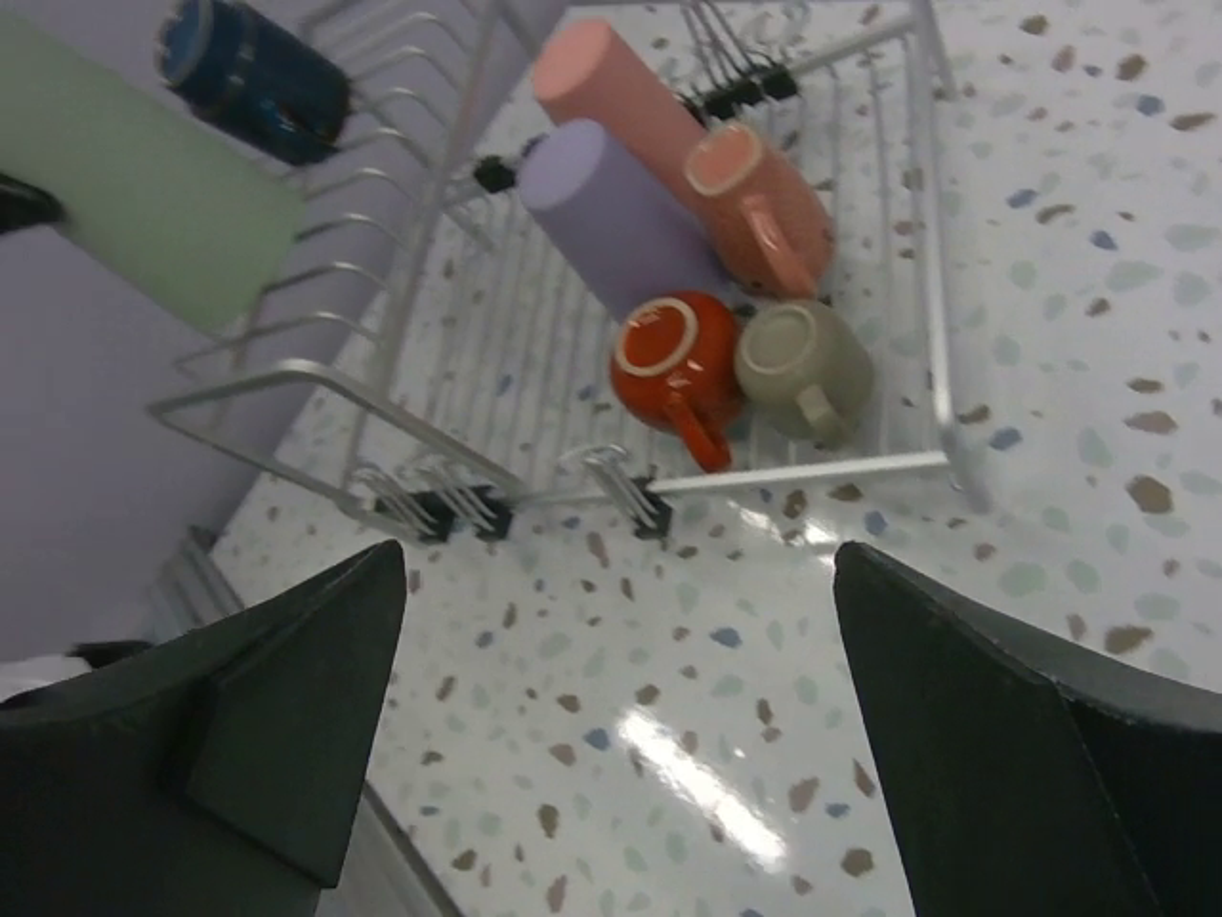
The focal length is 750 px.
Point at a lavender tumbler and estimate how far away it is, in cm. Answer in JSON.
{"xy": [634, 243], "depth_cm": 42.6}
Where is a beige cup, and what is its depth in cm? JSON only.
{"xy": [804, 371], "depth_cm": 36.8}
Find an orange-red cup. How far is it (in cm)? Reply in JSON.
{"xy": [673, 362], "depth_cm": 40.5}
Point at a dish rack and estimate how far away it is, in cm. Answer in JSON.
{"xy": [472, 377], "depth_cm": 65.5}
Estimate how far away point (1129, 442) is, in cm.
36.9
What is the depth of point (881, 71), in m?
0.543
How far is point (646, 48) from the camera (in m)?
0.706
